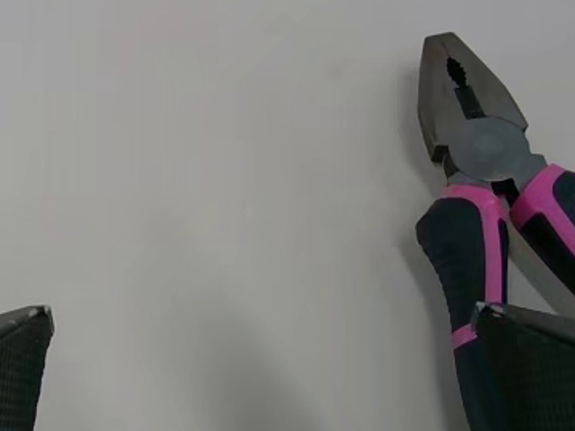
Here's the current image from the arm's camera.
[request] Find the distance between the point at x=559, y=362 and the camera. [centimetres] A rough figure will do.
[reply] 8 centimetres.
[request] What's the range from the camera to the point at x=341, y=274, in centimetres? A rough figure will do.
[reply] 20 centimetres.
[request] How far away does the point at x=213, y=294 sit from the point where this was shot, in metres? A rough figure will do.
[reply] 0.20 metres.
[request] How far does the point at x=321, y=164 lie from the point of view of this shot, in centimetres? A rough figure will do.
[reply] 22 centimetres.
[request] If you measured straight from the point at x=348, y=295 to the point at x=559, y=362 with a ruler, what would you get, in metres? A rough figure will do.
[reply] 0.12 metres.
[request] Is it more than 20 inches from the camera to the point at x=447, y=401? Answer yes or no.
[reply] No.
